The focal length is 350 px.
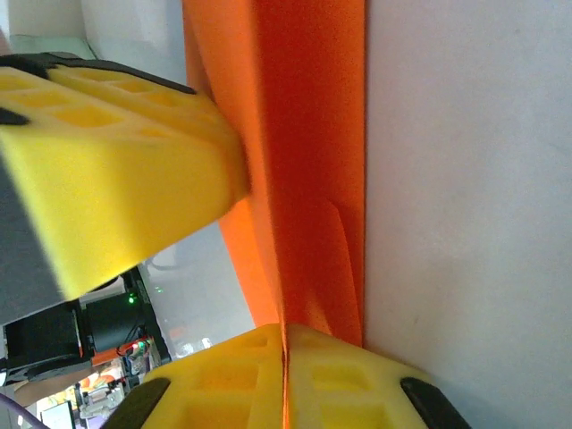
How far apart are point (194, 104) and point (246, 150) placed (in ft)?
0.086

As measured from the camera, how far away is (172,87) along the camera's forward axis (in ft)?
0.347

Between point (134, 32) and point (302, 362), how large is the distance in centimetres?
23.4

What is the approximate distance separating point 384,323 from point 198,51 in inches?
3.52

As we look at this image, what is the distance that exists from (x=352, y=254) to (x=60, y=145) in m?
0.059

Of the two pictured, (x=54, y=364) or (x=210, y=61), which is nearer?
(x=210, y=61)

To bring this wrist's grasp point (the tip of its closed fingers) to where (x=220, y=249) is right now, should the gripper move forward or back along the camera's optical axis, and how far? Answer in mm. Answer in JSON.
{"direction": "forward", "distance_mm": 63}

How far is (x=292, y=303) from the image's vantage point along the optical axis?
88 mm

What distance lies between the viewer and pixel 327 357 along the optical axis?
0.072 m

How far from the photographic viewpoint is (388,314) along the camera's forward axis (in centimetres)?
7.3

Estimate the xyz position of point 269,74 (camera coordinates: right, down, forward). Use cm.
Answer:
(-0.3, -2.8, 7.0)

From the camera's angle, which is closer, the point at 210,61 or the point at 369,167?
the point at 369,167

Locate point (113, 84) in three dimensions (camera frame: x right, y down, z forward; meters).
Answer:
(-0.047, -0.036, 0.095)

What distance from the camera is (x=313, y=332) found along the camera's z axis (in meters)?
0.083

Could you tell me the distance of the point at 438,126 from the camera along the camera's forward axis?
55 millimetres

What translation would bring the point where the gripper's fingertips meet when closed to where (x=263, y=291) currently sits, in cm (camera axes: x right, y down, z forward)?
(-0.8, -0.9, 1.7)

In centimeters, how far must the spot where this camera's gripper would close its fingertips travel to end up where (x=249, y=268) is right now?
2.8

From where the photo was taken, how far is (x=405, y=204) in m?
0.064

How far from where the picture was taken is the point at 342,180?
0.236 feet

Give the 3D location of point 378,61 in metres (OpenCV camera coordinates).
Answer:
(0.017, -0.027, 0.062)

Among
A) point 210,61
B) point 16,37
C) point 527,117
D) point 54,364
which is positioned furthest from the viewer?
point 16,37

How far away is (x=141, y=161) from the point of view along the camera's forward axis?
0.066m

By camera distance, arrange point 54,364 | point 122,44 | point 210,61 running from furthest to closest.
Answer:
point 54,364 → point 122,44 → point 210,61

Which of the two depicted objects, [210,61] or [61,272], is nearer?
[61,272]

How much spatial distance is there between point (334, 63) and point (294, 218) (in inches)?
1.30

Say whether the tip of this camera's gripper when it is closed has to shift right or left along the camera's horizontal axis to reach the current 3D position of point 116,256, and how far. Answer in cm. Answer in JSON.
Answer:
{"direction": "left", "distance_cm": 3.5}

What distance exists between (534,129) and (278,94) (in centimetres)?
4.4
